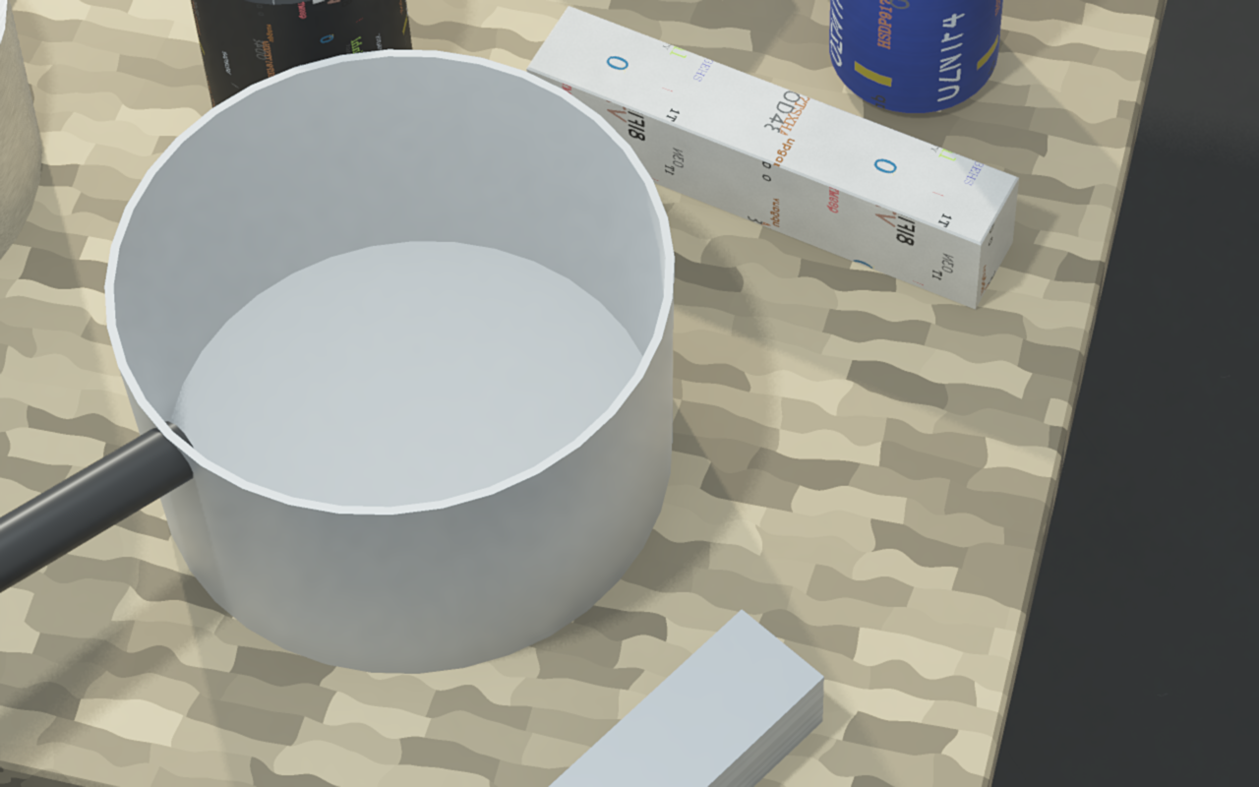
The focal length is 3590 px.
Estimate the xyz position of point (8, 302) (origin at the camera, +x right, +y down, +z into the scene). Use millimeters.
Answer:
(-242, -35, 1399)

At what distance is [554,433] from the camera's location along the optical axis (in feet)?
4.439

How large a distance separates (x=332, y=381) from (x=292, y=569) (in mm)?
137

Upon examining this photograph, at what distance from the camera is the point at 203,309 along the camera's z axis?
4.477ft

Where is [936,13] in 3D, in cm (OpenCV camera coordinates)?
(11.8, -14.6, 137.8)

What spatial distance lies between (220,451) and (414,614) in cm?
13.1

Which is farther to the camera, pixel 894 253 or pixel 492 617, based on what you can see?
pixel 894 253

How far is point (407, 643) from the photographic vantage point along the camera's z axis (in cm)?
128.3

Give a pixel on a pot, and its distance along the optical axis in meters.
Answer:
(388, 362), 1.373 meters

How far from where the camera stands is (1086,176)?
1.417 meters

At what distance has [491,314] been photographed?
4.541 ft

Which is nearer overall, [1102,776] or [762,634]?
[762,634]

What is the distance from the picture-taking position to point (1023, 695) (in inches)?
88.76

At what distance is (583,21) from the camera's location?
1.412m

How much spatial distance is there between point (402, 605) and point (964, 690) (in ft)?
0.673

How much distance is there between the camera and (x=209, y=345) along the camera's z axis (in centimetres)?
138.0

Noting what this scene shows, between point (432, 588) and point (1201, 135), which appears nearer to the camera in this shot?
point (432, 588)

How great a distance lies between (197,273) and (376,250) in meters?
0.084
